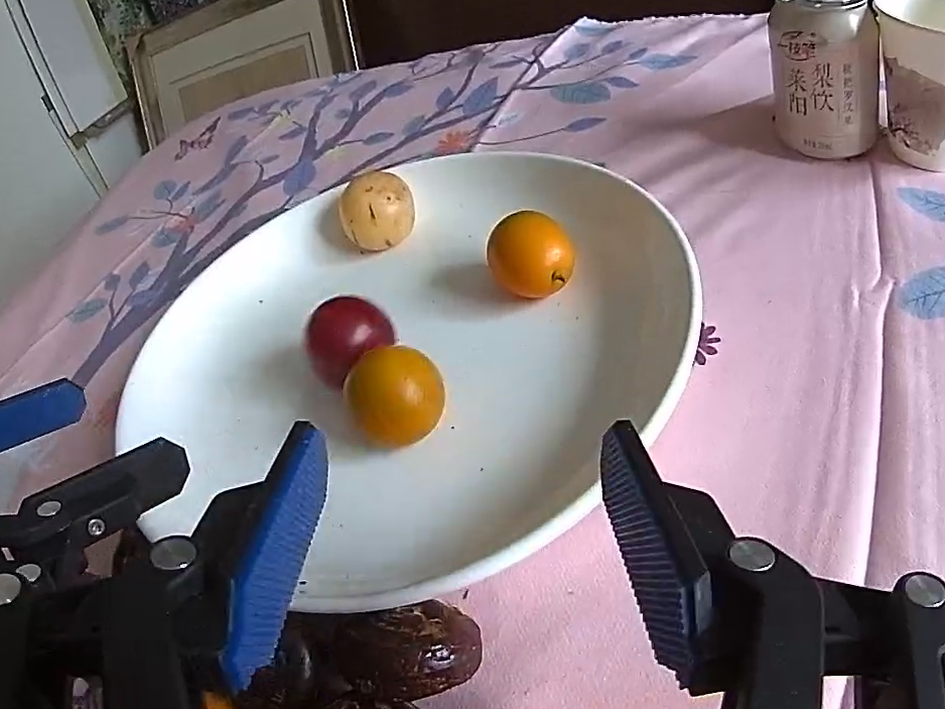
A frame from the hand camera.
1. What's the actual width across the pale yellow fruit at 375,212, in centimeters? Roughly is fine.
Roughly 4 cm.
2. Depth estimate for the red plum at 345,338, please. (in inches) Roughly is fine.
Approximately 10 in.
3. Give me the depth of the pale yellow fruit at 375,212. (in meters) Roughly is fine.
Somewhere near 0.32 m.
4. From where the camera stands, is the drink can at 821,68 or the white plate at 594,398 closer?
The white plate is closest.
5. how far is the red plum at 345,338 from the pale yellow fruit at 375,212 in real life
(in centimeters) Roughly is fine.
~10 cm
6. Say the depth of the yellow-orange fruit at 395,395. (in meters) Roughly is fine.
It's about 0.22 m away.
